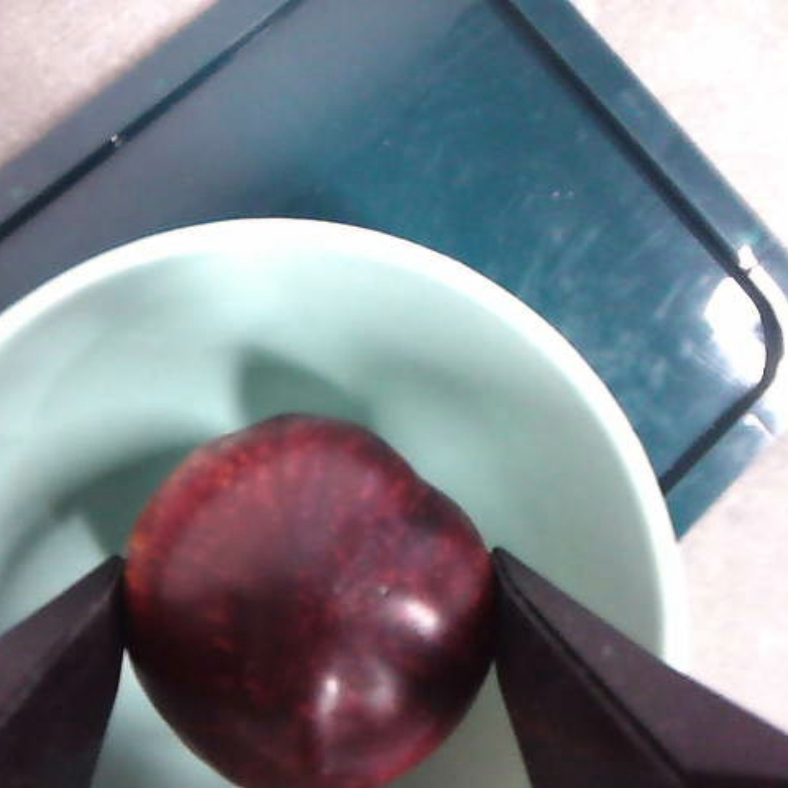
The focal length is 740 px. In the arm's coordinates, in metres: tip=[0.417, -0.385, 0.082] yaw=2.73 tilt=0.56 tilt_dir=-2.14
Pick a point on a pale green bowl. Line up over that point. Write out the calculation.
Pale green bowl: at (22, 427)
Going straight down, the gripper lands at: (317, 574)
Error right in the image ~ -0.049 m
Error up in the image ~ 0.024 m
Image right, in the arm's axes = (cos(yaw), sin(yaw)) = (cos(2.73), sin(2.73)) = (-0.916, 0.400)
Image up, in the arm's axes = (-sin(yaw), cos(yaw)) = (-0.400, -0.916)
Move = error right * image right + error up * image up = -0.049 * (-0.916, 0.400) + 0.024 * (-0.400, -0.916) = (0.035, -0.042) m
New position = tip + move = (0.417, -0.385) + (0.035, -0.042) = (0.452, -0.427) m
Distance to move = sqrt(0.035**2 + (-0.042)**2) = 0.055 m
Lined up to begin with (within 0.02 m)? 0.055 >= 0.02, so no
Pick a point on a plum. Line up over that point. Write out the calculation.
Plum: at (311, 598)
Going straight down, the gripper lands at: (317, 574)
Error right in the image ~ -0.002 m
Error up in the image ~ -0.002 m
Image right, in the arm's axes = (cos(yaw), sin(yaw)) = (cos(2.73), sin(2.73)) = (-0.916, 0.400)
Image up, in the arm's axes = (-sin(yaw), cos(yaw)) = (-0.400, -0.916)
Move = error right * image right + error up * image up = -0.002 * (-0.916, 0.400) + (-0.002) * (-0.400, -0.916) = (0.003, 0.001) m
New position = tip + move = (0.417, -0.385) + (0.003, 0.001) = (0.420, -0.384) m
Distance to move = sqrt(0.003**2 + 0.001**2) = 0.003 m
Lined up to begin with (within 0.02 m)? 0.003 < 0.02, so yes
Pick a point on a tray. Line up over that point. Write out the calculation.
Tray: at (465, 148)
Going straight down, the gripper lands at: (317, 574)
Error right in the image ~ 0.040 m
Error up in the image ~ 0.098 m
Image right, in the arm's axes = (cos(yaw), sin(yaw)) = (cos(2.73), sin(2.73)) = (-0.916, 0.400)
Image up, in the arm's axes = (-sin(yaw), cos(yaw)) = (-0.400, -0.916)
Move = error right * image right + error up * image up = 0.040 * (-0.916, 0.400) + 0.098 * (-0.400, -0.916) = (-0.076, -0.074) m
New position = tip + move = (0.417, -0.385) + (-0.076, -0.074) = (0.341, -0.459) m
Distance to move = sqrt((-0.076)**2 + (-0.074)**2) = 0.106 m
Lined up to begin with (within 0.02 m)? 0.106 >= 0.02, so no
